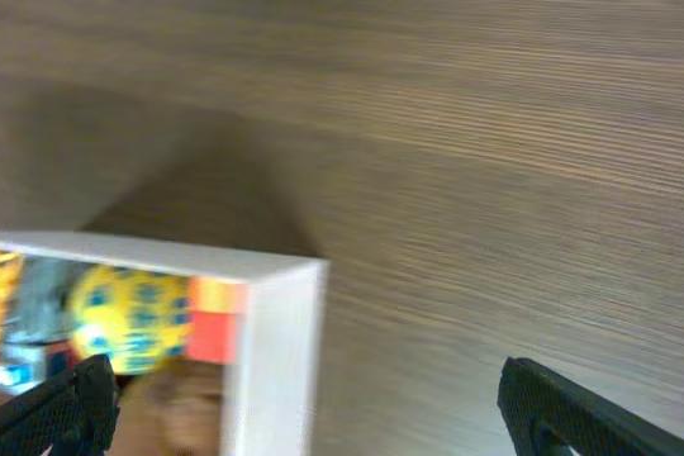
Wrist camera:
Operator: Please say if the yellow ball is on the left or right of the tool.
Robot: Left
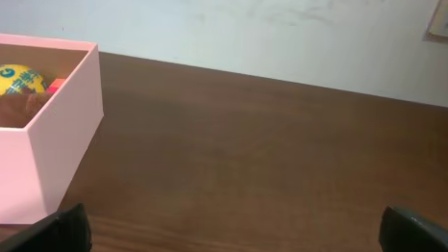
Operator: Please say if the yellow ball is on the left or right of the tool.
Robot: Left
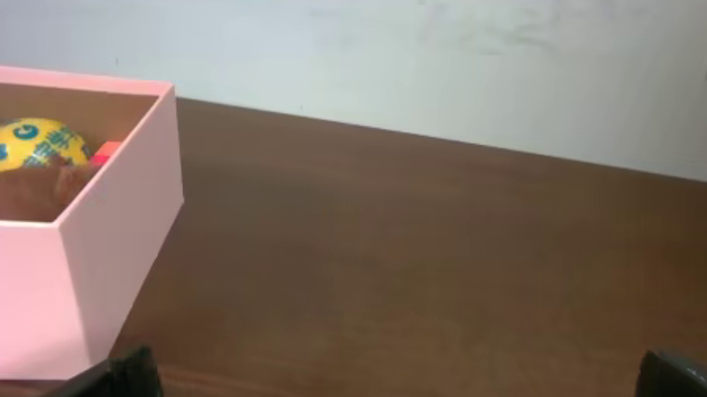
Operator: Please say if the yellow ball is on the left or right of the tool.
Robot: Left
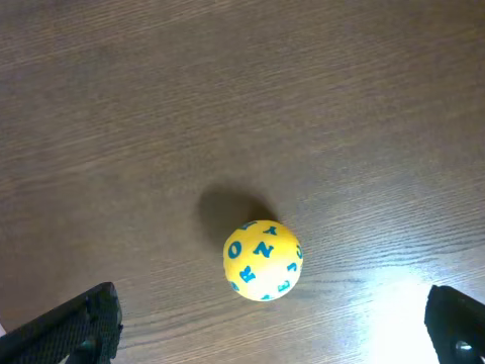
Operator: Please say if the yellow ball is on the left or right of the tool.
Robot: Left
